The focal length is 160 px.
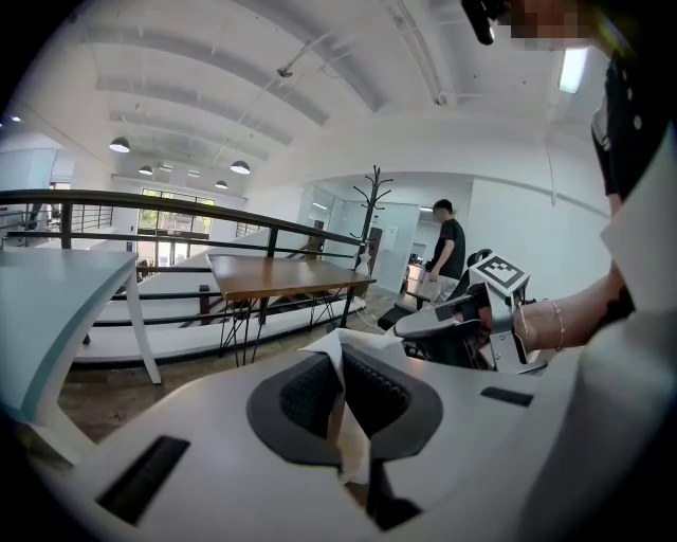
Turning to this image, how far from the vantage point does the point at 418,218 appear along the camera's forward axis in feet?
12.134

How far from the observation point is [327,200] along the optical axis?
4.649 meters

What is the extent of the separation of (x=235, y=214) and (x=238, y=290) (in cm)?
67.7

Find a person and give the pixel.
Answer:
(443, 250)

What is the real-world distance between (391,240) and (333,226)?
190.8cm

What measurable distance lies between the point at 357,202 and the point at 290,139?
283.8 cm

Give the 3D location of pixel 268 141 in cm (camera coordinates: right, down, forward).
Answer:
(-205.9, -377.3, 376.5)

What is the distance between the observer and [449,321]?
16.5 centimetres

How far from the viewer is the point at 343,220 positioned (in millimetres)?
5053

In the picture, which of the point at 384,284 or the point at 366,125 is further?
the point at 384,284

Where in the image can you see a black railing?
(160, 200)

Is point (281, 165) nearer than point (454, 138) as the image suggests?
No

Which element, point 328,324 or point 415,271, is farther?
point 415,271

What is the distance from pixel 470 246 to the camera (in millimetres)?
1540

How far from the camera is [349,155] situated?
2.699 metres

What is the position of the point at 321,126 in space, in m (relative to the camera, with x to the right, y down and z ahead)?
(-0.409, -3.493, 3.144)

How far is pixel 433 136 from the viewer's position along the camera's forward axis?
5.561 feet

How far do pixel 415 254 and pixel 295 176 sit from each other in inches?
199.44

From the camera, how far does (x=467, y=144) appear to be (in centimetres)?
140.9
